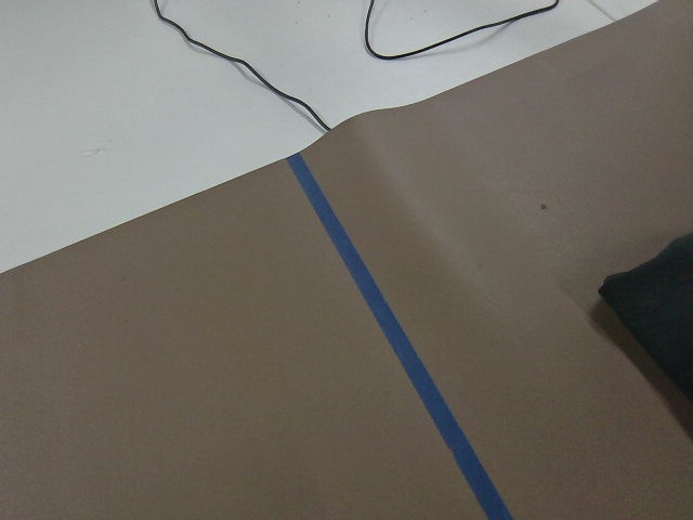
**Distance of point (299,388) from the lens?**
268 millimeters

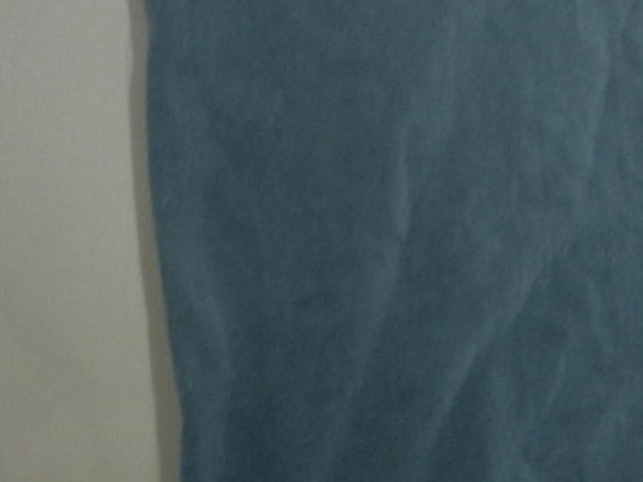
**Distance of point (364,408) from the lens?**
205 millimeters

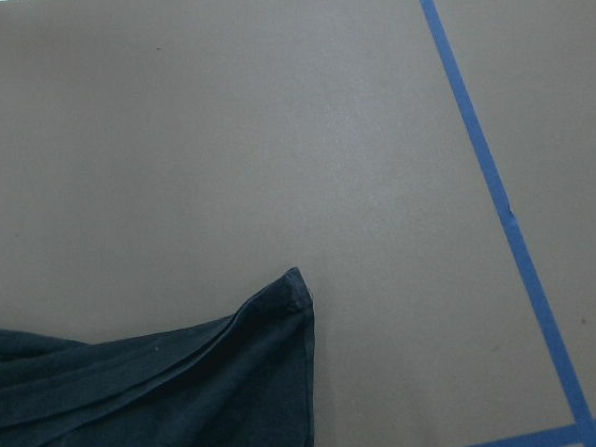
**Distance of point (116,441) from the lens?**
282 millimeters

